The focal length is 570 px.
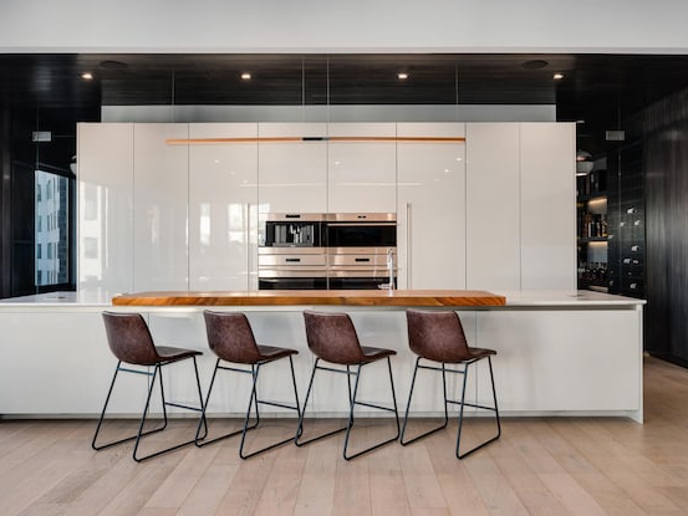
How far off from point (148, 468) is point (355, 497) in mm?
1212

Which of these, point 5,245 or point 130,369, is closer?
point 130,369

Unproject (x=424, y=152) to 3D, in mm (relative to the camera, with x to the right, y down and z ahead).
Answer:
(793, -1035, 5543)

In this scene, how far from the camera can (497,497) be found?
2739 millimetres

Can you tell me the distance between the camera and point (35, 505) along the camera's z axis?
8.94 feet

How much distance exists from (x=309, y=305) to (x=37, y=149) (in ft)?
13.6

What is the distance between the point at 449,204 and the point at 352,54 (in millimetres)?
1816

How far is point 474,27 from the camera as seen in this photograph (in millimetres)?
4103

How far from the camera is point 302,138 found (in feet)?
17.9

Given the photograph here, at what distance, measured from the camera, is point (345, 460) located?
10.6ft

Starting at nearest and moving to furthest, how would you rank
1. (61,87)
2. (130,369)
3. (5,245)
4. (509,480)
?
1. (509,480)
2. (130,369)
3. (61,87)
4. (5,245)

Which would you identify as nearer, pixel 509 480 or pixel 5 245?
pixel 509 480

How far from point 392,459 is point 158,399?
67.7 inches

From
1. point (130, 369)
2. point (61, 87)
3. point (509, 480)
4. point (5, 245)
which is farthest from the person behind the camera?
point (5, 245)

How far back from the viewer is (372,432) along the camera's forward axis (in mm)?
3726

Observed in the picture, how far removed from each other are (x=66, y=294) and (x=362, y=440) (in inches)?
103

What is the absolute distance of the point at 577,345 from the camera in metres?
3.89

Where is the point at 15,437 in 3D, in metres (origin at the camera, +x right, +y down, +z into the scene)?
(-2.13, 1.16, 3.73)

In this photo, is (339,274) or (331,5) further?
(339,274)

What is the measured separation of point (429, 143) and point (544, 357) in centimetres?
250

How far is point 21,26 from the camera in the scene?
412cm

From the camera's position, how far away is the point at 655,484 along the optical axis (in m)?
2.89

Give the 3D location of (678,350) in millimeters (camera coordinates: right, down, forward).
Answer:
(3467, 953, 5828)
